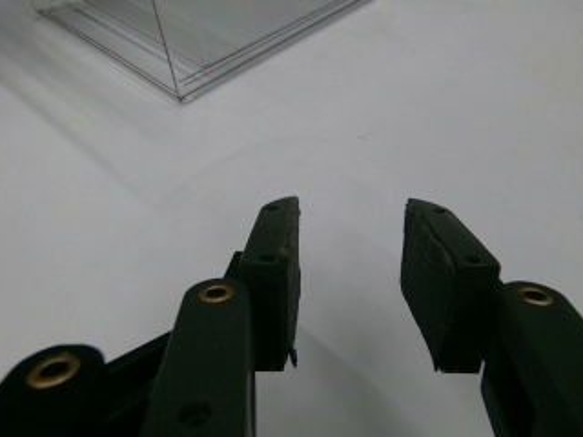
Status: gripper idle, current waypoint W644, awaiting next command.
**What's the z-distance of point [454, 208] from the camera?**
17.4cm

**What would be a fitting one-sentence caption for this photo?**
An open black robot gripper hovers over a white surface with a clear container at the top edge.

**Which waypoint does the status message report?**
W644

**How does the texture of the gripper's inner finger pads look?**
Rough, with ragged edges

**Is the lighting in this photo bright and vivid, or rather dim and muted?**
Rather dim and muted

